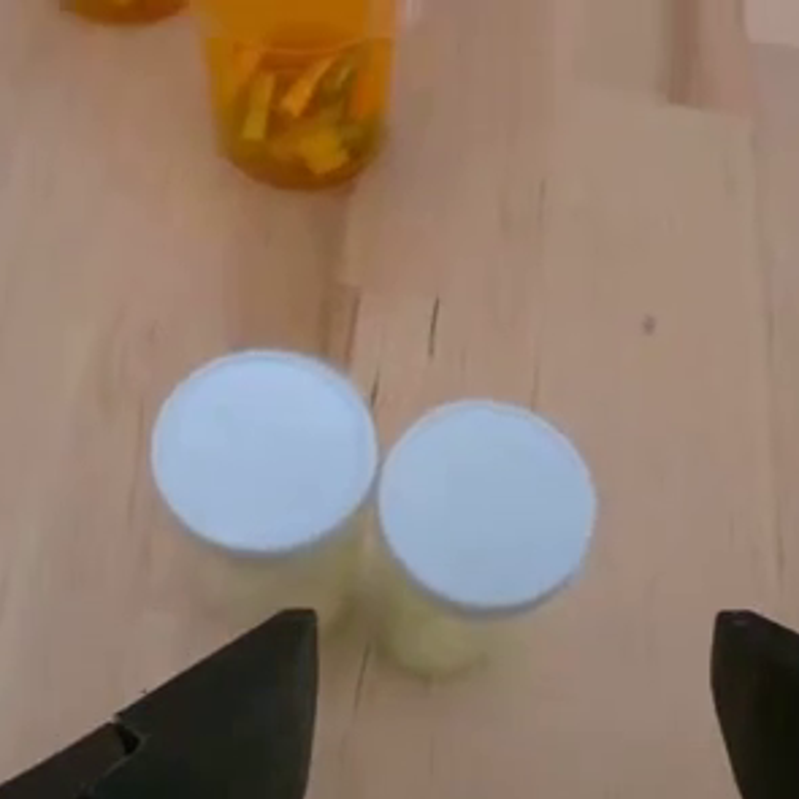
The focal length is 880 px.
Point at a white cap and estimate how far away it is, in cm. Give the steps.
Location: (266, 434)
Endpoints: (153, 453), (375, 453)
Apparent span = 375 - 153 = 222 px
Real span: about 2.6 cm
Depth = focal length * real span / apparent span = 880 * 2.6 / 222 = 10.3 cm
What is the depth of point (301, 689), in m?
0.094
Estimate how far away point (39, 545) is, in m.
0.158
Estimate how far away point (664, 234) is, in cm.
19.9
